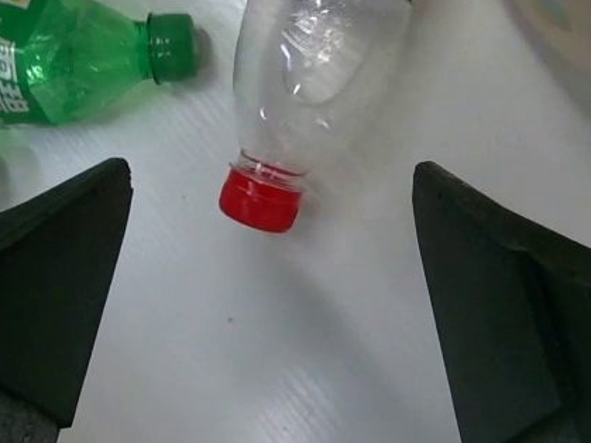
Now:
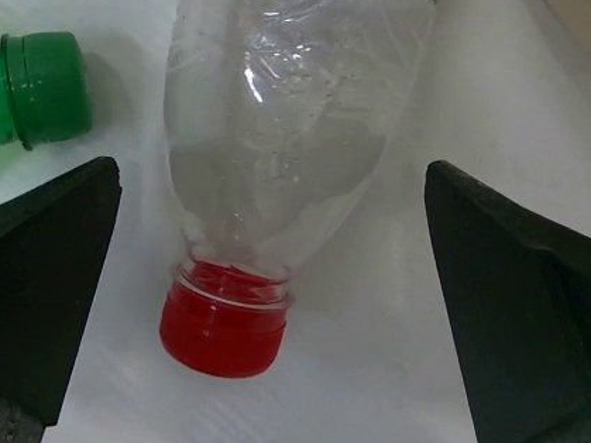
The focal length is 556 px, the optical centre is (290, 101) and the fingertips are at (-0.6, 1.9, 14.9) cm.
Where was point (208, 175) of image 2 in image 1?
[255, 101]
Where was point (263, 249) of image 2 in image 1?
[288, 151]
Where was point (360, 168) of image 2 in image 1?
[359, 108]
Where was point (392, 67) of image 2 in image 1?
[379, 40]
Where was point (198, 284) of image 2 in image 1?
[244, 169]
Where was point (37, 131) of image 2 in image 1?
[163, 74]
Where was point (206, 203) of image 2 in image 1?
[252, 117]
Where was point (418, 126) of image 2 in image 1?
[425, 99]
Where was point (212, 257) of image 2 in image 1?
[254, 152]
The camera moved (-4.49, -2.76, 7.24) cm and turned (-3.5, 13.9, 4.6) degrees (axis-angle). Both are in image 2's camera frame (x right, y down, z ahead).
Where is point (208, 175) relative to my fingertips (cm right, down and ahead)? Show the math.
In image 1: (255, 101)
Lens distortion: small
Without the rotation = (255, 101) rotated by (3.5, -13.9, -4.6) degrees = (113, 75)
Disparity in y = 75 - 175 = -100 px
Pixels from centre = 75 - 101 = -26 px
Depth = (focal length * move down - pixels from centre * move ahead) / disparity = (556 * (-2.76) - (-26) * 7.24) / (-100) = (-1534.56 - (-188.24)) / (-100) = -1346.32 / (-100) = 13.5 cm
Right of the camera = (x - centre x) * depth / focal length = (208 - 290) * 13.5 / 556 = -2.0 cm
Down from the camera = (y - centre y) * depth / focal length = (175 - 101) * 13.5 / 556 = 1.8 cm
From the fingertips = (right, down, depth) - fingertips = (-2.0, 1.8, 13.5) - (-0.6, 1.9, 14.9) = (-1.4, -0.1, -1.4) cm
Between the fingers? maybe
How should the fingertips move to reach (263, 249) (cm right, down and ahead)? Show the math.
In image 1: (288, 151)
Lens distortion: small
Without the rotation = (288, 151) rotated by (3.5, -13.9, -4.6) degrees = (153, 123)
Disparity in y = 123 - 249 = -126 px
Pixels from centre = 123 - 101 = 22 px
Depth = (focal length * move down - pixels from centre * move ahead) / disparity = (556 * (-2.76) - 22 * 7.24) / (-126) = (-1534.56 - 159.28) / (-126) = -1693.84 / (-126) = 13.4 cm
Right of the camera = (x - centre x) * depth / focal length = (263 - 290) * 13.4 / 556 = -0.7 cm
Down from the camera = (y - centre y) * depth / focal length = (249 - 101) * 13.4 / 556 = 3.6 cm
From the fingertips = (right, down, depth) - fingertips = (-0.7, 3.6, 13.4) - (-0.6, 1.9, 14.9) = (-0.1, 1.7, -1.5) cm
Between the fingers? yes
